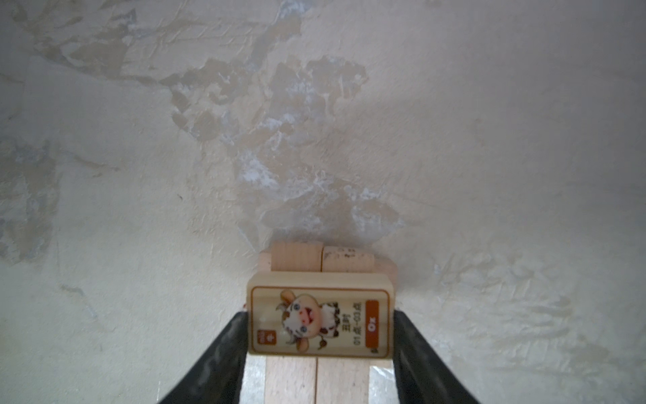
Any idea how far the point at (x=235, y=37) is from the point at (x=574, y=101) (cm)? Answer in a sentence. The point at (x=235, y=37) and the point at (x=574, y=101) are 20.7 cm apart.
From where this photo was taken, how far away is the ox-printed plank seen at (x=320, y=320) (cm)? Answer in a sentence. Along the camera's viewing axis, the ox-printed plank seen at (x=320, y=320) is 9.1 cm out.
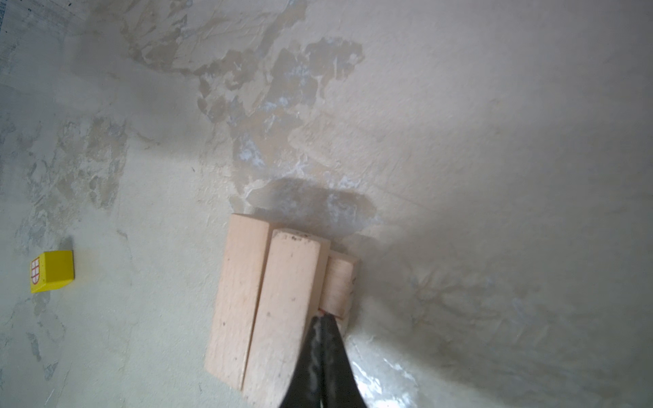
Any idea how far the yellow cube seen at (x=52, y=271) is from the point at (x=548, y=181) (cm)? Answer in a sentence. The yellow cube seen at (x=52, y=271) and the point at (x=548, y=181) are 36.5 cm apart.
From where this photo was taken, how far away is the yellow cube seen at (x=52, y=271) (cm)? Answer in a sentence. Along the camera's viewing axis, the yellow cube seen at (x=52, y=271) is 21.1 cm out.
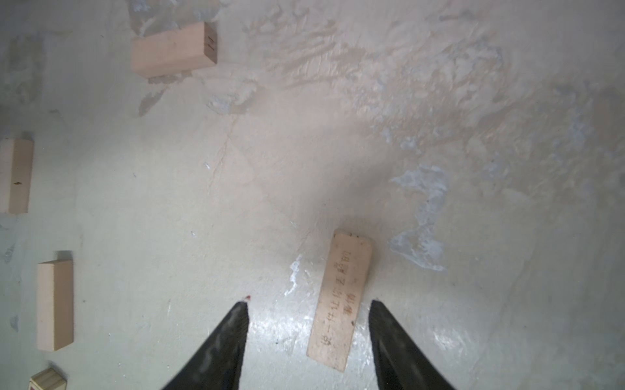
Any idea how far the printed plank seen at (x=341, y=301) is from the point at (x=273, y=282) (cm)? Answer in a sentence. The printed plank seen at (x=341, y=301) and the point at (x=273, y=282) are 5.3 cm apart.
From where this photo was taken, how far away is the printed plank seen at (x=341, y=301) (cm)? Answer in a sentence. Along the camera's viewing axis, the printed plank seen at (x=341, y=301) is 13.3 cm out.
